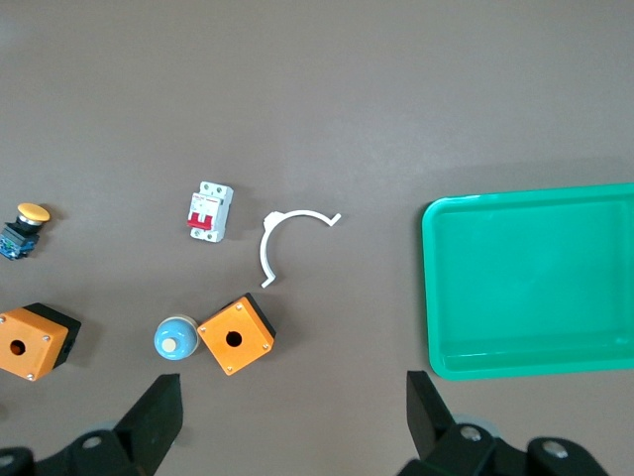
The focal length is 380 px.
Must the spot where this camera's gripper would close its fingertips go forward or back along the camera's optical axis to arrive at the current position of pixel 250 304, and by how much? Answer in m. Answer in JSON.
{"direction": "forward", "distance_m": 0.372}

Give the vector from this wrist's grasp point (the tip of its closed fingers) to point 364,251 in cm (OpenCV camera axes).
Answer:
(7.7, -4.2, 40.2)

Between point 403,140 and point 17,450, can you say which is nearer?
point 17,450

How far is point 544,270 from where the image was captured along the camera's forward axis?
56.4cm

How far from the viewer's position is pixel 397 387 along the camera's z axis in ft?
1.92

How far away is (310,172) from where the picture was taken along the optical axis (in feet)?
1.83

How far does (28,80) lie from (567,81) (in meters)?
0.77

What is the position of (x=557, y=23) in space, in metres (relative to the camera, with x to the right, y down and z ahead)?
(0.334, -0.303, 0.533)

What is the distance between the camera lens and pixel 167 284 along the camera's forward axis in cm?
57.4

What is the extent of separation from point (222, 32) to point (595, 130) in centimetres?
55.2

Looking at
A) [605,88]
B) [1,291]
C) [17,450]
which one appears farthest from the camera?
[1,291]

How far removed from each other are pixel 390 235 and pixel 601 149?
32.8 cm

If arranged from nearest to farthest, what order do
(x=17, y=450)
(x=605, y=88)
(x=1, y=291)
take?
(x=17, y=450)
(x=605, y=88)
(x=1, y=291)

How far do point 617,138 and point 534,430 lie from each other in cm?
45.4

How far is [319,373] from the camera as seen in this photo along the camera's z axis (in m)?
0.58

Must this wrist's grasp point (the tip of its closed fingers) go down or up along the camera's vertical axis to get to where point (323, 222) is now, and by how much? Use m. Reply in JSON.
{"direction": "up", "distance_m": 0.085}

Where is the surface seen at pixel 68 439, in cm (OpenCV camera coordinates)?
(-39.5, 31.6, 59.9)

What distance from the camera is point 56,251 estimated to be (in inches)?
22.52

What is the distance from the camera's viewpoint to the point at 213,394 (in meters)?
0.59

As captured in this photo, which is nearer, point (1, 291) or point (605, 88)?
point (605, 88)

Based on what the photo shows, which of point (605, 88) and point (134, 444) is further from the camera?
point (605, 88)

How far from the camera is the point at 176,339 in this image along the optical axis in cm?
53.9

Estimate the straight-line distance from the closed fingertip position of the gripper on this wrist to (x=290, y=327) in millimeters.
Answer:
421

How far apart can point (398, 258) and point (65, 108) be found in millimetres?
533

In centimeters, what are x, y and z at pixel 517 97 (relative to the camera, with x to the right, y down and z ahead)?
(28.3, -20.3, 54.3)

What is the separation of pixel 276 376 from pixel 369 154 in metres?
0.36

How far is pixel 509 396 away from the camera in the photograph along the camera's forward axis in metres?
0.58
